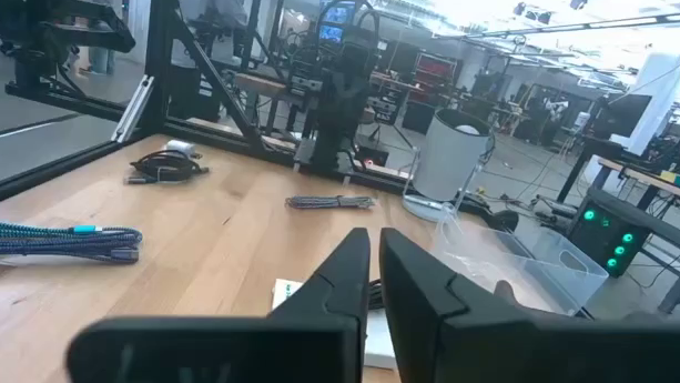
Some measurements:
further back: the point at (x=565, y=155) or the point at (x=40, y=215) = point at (x=565, y=155)
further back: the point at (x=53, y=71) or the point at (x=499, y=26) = point at (x=499, y=26)
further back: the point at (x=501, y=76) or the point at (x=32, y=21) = point at (x=501, y=76)
